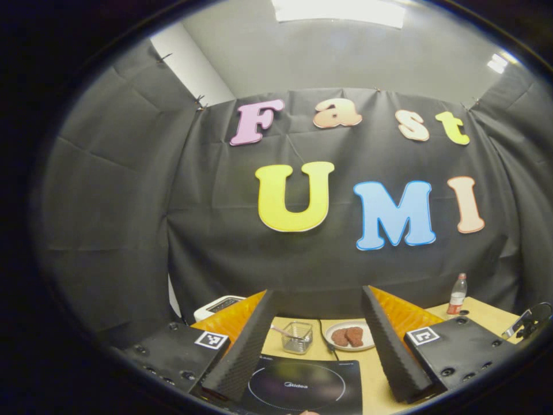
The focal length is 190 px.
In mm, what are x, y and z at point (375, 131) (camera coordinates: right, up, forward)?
(490, 456, 769)

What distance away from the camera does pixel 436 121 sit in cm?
68.1

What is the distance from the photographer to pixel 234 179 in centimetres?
89.2

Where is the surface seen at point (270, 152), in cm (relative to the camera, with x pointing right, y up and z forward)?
(-3.8, 31.1, 88.7)

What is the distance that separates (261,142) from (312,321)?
1.004 meters

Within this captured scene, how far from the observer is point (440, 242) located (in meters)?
0.558

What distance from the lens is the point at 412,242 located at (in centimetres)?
61.1

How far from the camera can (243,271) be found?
78.2 centimetres

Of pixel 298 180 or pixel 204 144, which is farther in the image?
pixel 204 144

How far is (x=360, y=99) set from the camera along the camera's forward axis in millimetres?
842

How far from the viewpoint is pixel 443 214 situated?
58.1 cm

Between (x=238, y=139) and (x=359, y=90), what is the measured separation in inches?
32.76

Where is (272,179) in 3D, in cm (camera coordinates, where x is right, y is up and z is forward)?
(-2.0, 14.6, 84.2)

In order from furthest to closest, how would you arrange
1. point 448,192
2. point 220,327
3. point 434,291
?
point 448,192, point 434,291, point 220,327

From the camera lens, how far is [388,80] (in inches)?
60.06

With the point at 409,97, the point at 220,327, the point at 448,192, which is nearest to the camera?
the point at 220,327

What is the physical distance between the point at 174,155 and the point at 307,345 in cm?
120.7

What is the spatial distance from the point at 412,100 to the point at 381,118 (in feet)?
1.275

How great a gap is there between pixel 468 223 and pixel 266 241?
99.0 cm

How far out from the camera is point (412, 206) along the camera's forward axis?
64.6 cm

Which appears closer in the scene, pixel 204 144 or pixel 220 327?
pixel 220 327

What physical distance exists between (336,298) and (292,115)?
1.081 m
